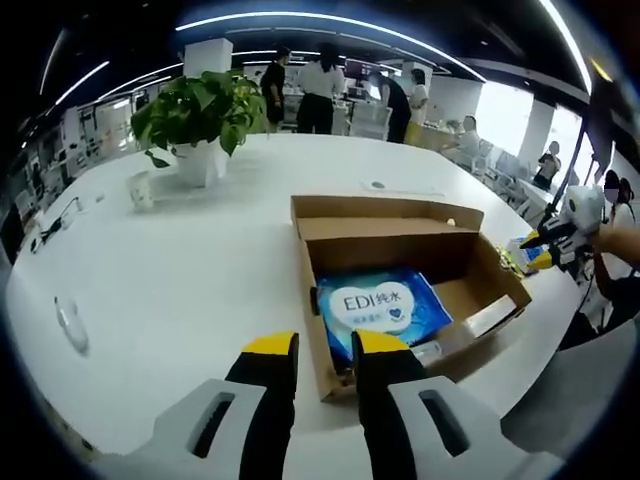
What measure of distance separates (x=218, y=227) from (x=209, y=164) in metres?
0.20

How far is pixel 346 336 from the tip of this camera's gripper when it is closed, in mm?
101

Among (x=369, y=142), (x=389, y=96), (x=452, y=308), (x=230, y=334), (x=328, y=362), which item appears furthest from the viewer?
(x=389, y=96)

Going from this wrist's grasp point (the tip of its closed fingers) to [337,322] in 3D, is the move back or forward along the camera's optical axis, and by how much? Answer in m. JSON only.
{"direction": "forward", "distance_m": 0.093}

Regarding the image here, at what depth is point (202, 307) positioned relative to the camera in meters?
0.23

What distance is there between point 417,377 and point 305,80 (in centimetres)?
246.6

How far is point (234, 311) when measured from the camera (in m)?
0.24

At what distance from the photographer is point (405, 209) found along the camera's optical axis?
414mm

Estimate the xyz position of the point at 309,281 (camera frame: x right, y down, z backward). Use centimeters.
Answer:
(-1.6, 3.9, -18.8)

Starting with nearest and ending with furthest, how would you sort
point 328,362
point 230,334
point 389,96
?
point 328,362, point 230,334, point 389,96

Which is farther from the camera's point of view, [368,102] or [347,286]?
[368,102]

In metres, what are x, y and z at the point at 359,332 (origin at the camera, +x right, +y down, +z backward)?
(0.017, 0.049, -0.101)

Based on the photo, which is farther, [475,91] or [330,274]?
[475,91]

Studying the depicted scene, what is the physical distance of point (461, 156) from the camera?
2521mm

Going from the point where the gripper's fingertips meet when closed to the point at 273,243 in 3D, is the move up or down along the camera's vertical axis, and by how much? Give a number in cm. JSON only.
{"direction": "up", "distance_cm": 4.1}

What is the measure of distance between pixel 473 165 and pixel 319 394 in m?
3.46

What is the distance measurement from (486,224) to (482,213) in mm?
302

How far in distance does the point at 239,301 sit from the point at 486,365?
36.2 cm

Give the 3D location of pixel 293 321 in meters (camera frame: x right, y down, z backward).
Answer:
(-0.041, 0.102, -0.241)

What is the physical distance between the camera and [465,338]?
0.591 feet

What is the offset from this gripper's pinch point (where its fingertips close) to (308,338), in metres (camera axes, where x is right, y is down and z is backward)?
(-0.019, 0.066, -0.100)

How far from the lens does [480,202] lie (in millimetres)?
628

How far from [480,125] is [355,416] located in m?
5.83

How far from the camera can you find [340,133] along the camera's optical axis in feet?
9.27

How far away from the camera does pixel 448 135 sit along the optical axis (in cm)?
299.1

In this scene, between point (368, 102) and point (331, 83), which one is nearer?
point (331, 83)

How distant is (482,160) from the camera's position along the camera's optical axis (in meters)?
2.99
